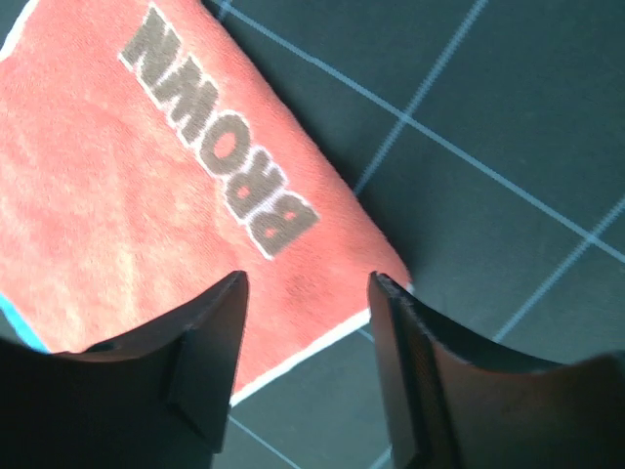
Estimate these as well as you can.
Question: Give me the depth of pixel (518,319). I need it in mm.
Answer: 195mm

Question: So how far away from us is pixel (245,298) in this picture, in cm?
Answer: 14.0cm

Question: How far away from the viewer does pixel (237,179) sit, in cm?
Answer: 20.1cm

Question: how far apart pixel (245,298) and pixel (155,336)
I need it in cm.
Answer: 6.1cm

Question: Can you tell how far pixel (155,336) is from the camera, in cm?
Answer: 8.0cm

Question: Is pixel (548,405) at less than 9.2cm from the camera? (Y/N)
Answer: Y

